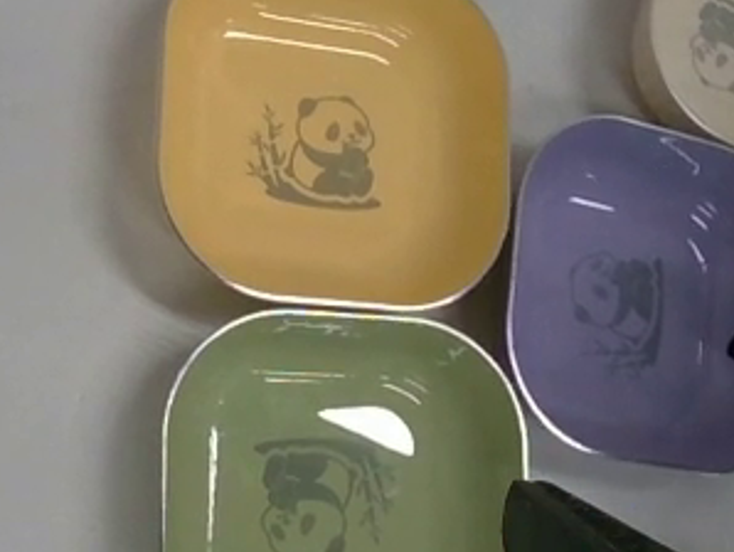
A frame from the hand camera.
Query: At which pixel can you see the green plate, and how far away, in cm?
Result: 341,508, 37.4 cm
